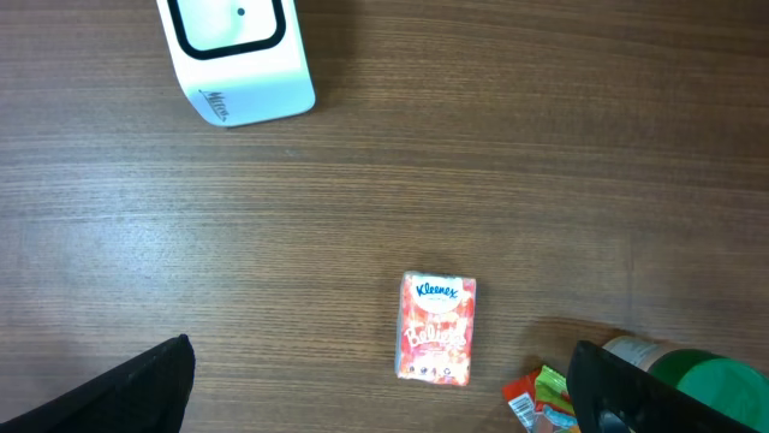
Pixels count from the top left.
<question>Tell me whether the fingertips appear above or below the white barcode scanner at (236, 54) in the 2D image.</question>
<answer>The fingertips appear below the white barcode scanner at (236, 54) in the 2D image.</answer>
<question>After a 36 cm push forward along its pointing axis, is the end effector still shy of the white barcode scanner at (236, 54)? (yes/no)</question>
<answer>No.</answer>
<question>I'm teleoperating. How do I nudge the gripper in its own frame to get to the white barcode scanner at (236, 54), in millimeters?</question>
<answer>In the gripper frame, the offset from the fingertips to the white barcode scanner at (236, 54) is 99 mm left, 61 mm up and 211 mm forward.</answer>
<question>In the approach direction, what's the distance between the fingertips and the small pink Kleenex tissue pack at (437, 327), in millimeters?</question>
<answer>Around 141 mm forward.</answer>
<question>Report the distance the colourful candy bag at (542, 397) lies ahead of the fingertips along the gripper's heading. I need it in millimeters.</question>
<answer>131 mm along the approach axis.</answer>
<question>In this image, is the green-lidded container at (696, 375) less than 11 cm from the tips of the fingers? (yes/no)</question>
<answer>No.</answer>
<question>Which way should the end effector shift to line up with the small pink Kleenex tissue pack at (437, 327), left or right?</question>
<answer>Pretty sure it's right.</answer>
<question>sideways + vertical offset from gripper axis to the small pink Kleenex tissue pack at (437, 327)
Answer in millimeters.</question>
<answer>It's 39 mm right and 111 mm down in the gripper's frame.</answer>
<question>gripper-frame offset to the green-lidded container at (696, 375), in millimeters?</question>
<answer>In the tool frame, the offset from the fingertips to the green-lidded container at (696, 375) is 177 mm right, 100 mm down and 89 mm forward.</answer>
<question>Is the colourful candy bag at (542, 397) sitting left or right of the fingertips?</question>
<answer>For the colourful candy bag at (542, 397), it's right.</answer>
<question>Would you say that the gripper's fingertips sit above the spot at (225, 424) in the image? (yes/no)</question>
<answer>Yes.</answer>
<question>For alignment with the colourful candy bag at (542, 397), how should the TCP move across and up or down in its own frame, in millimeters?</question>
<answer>In the gripper's own frame, pointing the fingers straight at the colourful candy bag at (542, 397) calls for a shift of 118 mm right and 167 mm down.</answer>
